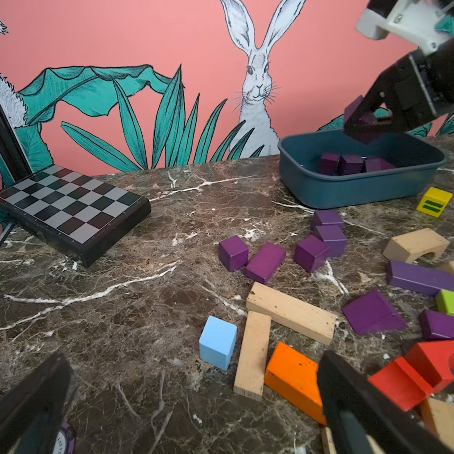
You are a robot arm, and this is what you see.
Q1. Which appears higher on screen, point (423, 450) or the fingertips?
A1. the fingertips

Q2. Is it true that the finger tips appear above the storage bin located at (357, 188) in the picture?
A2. no

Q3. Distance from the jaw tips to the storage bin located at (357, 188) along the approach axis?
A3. 12.1 inches

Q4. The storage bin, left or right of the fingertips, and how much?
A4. 10.1 inches to the right

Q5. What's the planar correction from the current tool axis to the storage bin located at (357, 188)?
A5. 10.1 inches to the right, then 1.9 inches down

